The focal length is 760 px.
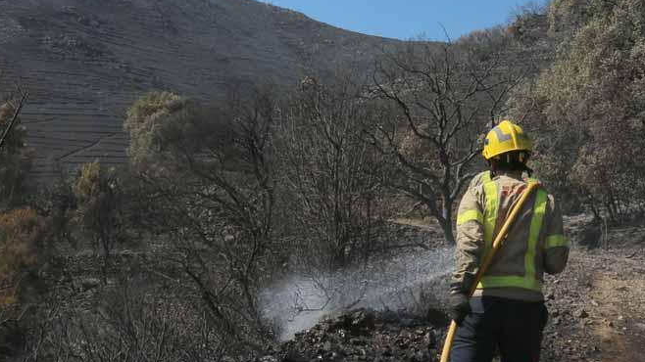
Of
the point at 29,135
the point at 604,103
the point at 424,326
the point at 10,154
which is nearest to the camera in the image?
the point at 424,326

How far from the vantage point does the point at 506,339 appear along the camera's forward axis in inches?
175

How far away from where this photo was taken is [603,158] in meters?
22.4

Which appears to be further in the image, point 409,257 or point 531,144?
point 409,257

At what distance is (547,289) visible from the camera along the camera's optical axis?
13540 millimetres

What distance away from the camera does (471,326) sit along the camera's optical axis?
175 inches

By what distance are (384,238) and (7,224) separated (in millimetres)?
21406

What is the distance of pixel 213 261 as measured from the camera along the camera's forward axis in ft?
59.0

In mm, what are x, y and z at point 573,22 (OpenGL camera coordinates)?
(8368, 5245, -25254)

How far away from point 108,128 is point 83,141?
179 inches

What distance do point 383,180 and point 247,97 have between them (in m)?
33.2

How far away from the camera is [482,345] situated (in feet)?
14.4

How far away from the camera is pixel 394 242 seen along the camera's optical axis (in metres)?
16.2

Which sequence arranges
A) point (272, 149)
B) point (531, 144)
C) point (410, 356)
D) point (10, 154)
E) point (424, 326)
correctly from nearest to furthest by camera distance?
1. point (531, 144)
2. point (410, 356)
3. point (424, 326)
4. point (272, 149)
5. point (10, 154)

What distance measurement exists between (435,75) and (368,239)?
198 inches

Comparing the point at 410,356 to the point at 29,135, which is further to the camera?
the point at 29,135

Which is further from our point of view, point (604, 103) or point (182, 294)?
point (604, 103)

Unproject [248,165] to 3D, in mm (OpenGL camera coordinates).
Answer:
(-3300, 656, -34019)

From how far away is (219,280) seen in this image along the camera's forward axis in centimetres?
1675

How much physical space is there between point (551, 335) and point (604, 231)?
1714cm

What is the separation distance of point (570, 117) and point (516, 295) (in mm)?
20755

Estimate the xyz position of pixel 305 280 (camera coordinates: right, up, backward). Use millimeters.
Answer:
(-314, -1848, -13920)

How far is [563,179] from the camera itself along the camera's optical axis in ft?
86.8
